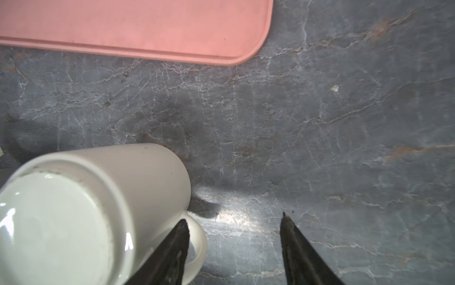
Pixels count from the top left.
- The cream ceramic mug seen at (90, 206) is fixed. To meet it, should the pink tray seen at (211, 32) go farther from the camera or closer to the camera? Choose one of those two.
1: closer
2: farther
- 1
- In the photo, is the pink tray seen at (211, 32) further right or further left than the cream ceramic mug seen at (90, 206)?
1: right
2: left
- 1
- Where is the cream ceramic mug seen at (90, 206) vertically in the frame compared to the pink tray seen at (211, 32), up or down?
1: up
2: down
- 2
